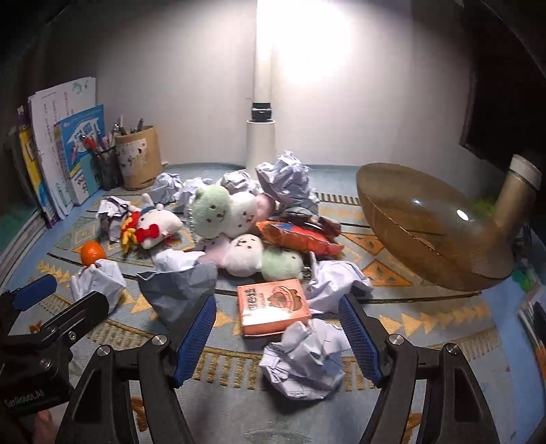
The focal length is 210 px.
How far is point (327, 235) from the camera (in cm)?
22.3
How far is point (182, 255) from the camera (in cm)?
16.7
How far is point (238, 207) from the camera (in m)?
0.202
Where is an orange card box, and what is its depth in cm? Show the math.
Location: (270, 307)
Endpoints: (239, 312), (307, 303)
Size in the image = √((307 − 239)² + (312 − 303)²) = 69 px
Real size ≈ 5.5 cm
Depth = focal length × real size / size in the image = 210 × 5.5 / 69 = 16.7 cm
